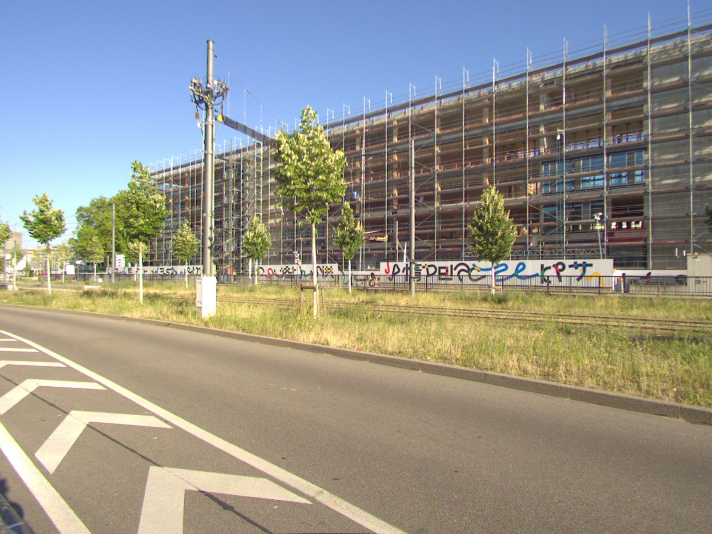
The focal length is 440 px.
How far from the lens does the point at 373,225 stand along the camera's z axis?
59173 mm

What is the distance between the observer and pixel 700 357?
22.8 ft

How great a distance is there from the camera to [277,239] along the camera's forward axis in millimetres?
63829

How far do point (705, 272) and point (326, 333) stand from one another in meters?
32.5

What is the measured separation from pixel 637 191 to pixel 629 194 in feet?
5.42

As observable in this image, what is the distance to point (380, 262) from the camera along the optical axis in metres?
51.4

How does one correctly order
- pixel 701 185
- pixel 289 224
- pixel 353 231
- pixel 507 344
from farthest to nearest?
pixel 289 224, pixel 701 185, pixel 353 231, pixel 507 344

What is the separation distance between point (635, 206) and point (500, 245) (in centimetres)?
2859

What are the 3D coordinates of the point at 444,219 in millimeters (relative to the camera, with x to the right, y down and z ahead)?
(10464, -5521, 53487)

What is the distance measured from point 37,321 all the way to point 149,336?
7.08 m

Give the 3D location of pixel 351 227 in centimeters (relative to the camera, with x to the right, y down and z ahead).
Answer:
(-35, -263, 3052)

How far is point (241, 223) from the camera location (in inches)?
2529

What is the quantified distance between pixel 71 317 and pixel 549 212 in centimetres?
3812

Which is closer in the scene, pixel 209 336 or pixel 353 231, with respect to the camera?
pixel 209 336

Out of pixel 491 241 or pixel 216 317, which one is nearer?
pixel 216 317

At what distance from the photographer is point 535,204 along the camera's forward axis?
42.2m

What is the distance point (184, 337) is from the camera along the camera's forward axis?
400 inches

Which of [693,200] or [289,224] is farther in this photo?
[289,224]

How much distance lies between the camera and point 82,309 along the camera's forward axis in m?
17.1

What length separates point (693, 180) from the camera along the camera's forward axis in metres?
36.5

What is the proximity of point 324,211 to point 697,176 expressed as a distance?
121 feet

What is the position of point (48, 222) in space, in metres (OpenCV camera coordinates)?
(-17.09, -2.42, 23.71)

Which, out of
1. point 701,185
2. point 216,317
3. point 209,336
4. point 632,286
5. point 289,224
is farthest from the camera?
point 289,224
